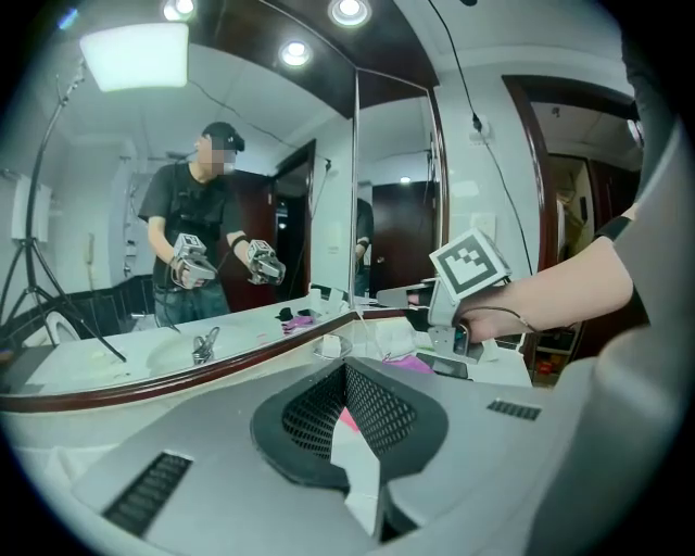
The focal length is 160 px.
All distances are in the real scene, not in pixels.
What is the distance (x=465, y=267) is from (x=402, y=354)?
0.444 metres

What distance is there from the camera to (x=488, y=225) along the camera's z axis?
0.473m

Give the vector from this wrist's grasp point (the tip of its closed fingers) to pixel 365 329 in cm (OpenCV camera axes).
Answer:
(6.8, 14.1, 44.4)

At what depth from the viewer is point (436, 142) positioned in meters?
0.528

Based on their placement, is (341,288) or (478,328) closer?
(478,328)

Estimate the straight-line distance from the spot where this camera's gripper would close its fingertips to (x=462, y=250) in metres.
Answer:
0.157

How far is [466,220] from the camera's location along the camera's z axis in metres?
0.526

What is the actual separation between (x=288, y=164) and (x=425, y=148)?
1.133m

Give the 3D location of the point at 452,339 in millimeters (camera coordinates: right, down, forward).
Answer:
(135, 81, 174)

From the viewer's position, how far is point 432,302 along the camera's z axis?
17.6 centimetres

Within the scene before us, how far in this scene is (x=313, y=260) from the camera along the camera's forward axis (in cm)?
111.5

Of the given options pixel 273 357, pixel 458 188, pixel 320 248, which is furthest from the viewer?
pixel 320 248

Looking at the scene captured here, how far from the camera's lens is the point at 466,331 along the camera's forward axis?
0.169m

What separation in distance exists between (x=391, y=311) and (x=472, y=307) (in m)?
0.425

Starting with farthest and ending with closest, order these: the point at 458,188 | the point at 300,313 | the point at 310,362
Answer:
the point at 300,313 > the point at 458,188 > the point at 310,362

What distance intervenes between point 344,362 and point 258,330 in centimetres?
66.0

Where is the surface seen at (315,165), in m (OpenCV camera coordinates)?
(-0.197, -0.762, 1.017)

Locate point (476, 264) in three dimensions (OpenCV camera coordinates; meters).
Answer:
(0.142, -0.010, 0.147)

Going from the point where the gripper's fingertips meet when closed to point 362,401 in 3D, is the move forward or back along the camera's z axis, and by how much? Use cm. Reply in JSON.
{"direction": "back", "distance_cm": 3.0}

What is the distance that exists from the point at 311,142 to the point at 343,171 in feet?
1.581

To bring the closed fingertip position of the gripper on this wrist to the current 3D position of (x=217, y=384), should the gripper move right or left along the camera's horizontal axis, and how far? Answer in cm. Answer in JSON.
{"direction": "left", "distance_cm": 25.1}

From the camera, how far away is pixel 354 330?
55.6 cm

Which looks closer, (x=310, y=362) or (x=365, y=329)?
(x=310, y=362)

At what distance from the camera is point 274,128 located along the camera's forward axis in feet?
3.353

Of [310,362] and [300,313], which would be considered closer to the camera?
[310,362]

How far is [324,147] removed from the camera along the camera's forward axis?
3.111 feet

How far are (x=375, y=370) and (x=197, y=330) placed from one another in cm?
82.0
